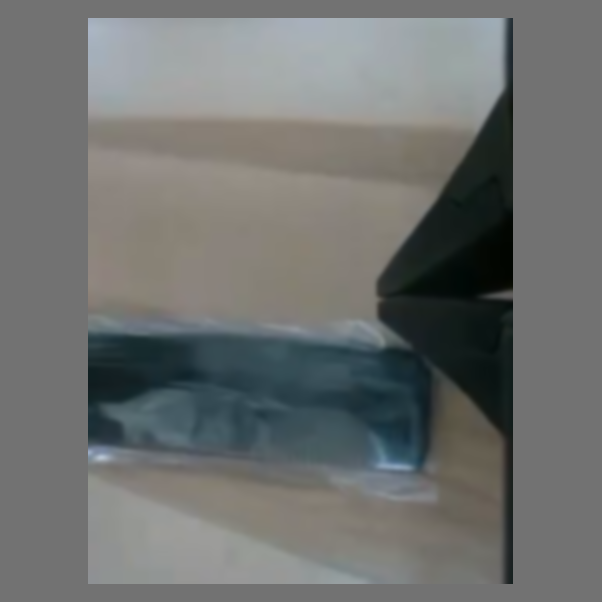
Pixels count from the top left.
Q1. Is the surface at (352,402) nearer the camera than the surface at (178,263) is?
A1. Yes

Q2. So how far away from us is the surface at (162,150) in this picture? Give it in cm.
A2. 15.3 cm

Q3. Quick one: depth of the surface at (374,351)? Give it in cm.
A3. 11.8 cm

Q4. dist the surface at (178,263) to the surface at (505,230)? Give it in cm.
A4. 9.8 cm

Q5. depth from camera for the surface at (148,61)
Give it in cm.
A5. 16.4 cm

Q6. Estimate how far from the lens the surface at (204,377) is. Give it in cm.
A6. 12.8 cm

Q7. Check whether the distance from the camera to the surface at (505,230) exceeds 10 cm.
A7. No

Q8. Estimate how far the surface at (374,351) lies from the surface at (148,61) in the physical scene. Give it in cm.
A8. 11.7 cm

